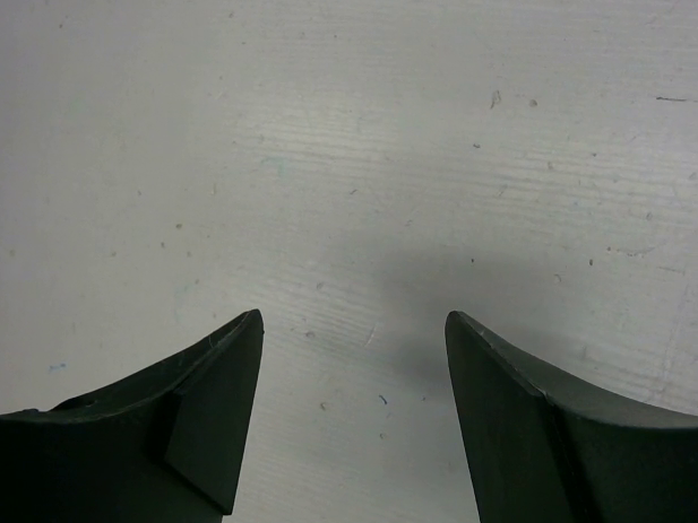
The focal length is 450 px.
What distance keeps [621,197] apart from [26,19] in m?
0.344

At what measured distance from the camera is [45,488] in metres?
0.052

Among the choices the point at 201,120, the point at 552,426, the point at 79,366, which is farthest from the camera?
the point at 79,366

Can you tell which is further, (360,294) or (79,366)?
(79,366)

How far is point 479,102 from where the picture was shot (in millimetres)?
187

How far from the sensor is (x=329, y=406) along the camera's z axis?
0.713ft

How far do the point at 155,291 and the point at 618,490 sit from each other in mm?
243

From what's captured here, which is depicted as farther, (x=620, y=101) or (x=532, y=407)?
(x=620, y=101)

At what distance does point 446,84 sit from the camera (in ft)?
0.627

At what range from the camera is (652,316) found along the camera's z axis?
0.552 feet

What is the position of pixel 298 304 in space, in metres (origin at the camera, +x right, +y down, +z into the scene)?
(-0.025, 0.021, 0.221)

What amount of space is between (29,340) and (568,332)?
31.8 centimetres

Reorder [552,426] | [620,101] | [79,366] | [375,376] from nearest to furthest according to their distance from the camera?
1. [552,426]
2. [620,101]
3. [375,376]
4. [79,366]

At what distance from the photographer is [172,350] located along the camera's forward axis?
24.9 centimetres

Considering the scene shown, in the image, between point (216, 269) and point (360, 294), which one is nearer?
point (360, 294)

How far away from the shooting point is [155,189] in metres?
0.248

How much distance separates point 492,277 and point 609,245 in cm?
4.6

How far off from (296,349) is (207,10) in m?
0.180

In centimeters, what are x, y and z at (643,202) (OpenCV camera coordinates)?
(11.3, -2.3, 16.8)

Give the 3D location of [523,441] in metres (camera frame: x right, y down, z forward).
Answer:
(0.032, 0.033, 0.081)

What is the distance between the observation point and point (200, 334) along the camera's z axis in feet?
0.794

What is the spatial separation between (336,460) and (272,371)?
0.055 m

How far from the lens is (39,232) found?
0.281 metres
